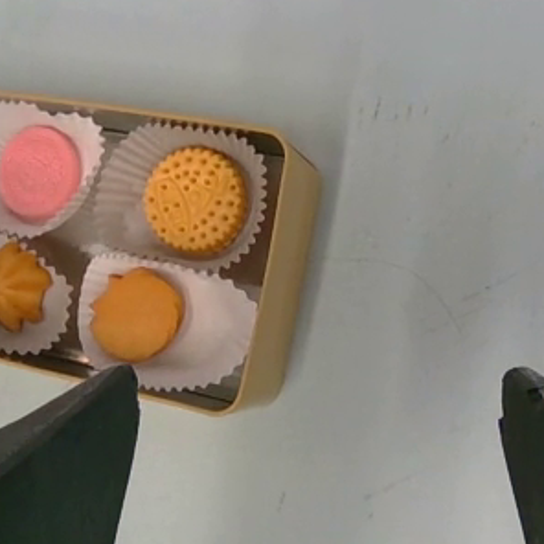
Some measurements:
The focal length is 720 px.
For someone standing opposite the camera and facing it, is the pink cookie located at 39,175 to their right or left of the round orange cookie located at 193,195? Answer in JSON.
Answer: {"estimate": "right"}
Measuring x from the photo's centre, increasing to the left, is the pink cookie located at 39,175's horizontal error negative or positive? Answer in JSON.
Answer: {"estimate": "positive"}
